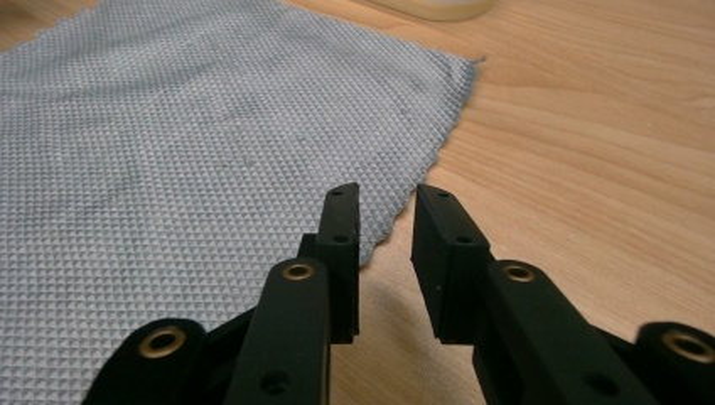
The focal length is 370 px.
| distance camera to the point at (643, 112) | 168 millimeters |
| the point at (137, 91) depth estimate | 184 millimeters |
| viewer distance to the point at (139, 152) | 162 millimeters |
| the point at (139, 152) to the point at (643, 112) straight line | 230 millimeters |
| dist the point at (695, 174) to the point at (26, 66) | 326 millimeters |
| direct distance the point at (137, 91)–the point at (93, 31) | 71 millimeters |
| range to the point at (695, 174) | 148 millimeters |
| nearer the camera, the point at (26, 66) or the point at (169, 161) | the point at (169, 161) |
